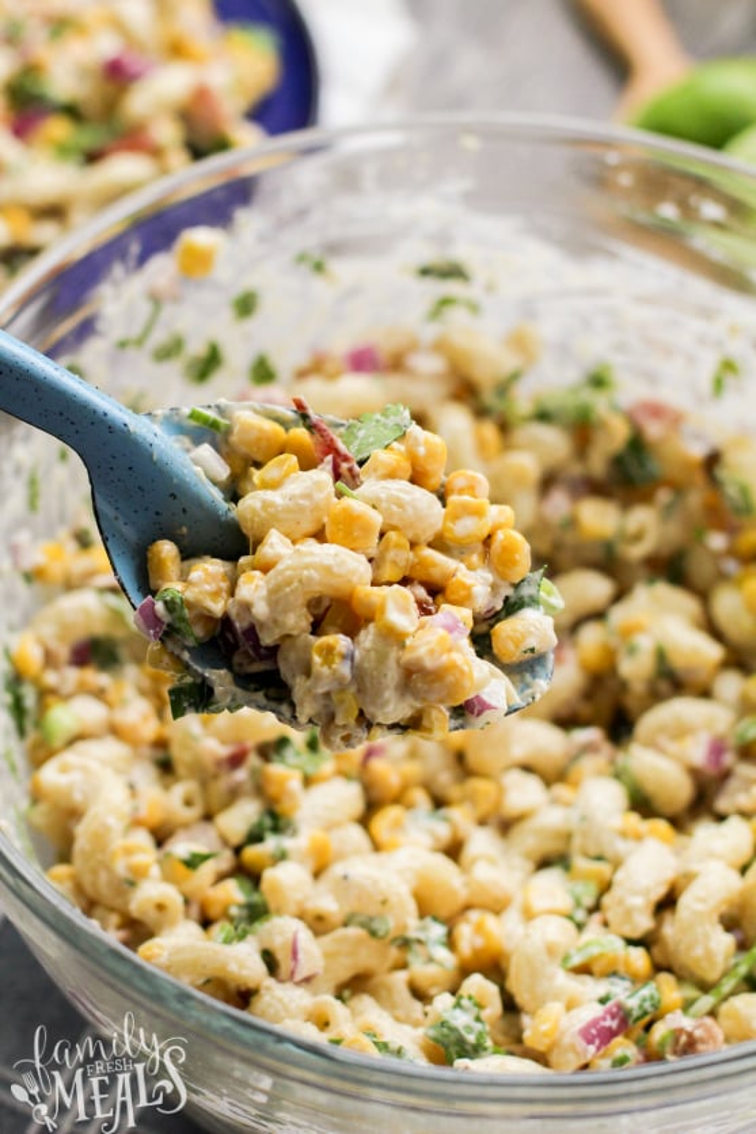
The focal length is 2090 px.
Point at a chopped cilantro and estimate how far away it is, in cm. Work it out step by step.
Location: (375, 431)
Opposite edges: (346, 447), (409, 412)
Size in the image = √((409 − 346)² + (447 − 412)²) = 72 px
Actual size ≈ 1.5 cm
Distance = focal length × actual size ÷ size in the image = 2090 × 1.5 ÷ 72 = 43.5 cm
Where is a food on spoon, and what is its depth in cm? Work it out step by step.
Location: (357, 577)
Opposite edges: (158, 541), (549, 659)
Size in the image = √((549 − 158)² + (659 − 541)²) = 408 px
Actual size ≈ 8.2 cm
Distance = focal length × actual size ÷ size in the image = 2090 × 8.2 ÷ 408 = 42.0 cm
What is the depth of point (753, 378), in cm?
55.6
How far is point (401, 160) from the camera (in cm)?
56.1
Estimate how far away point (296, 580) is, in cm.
40.4
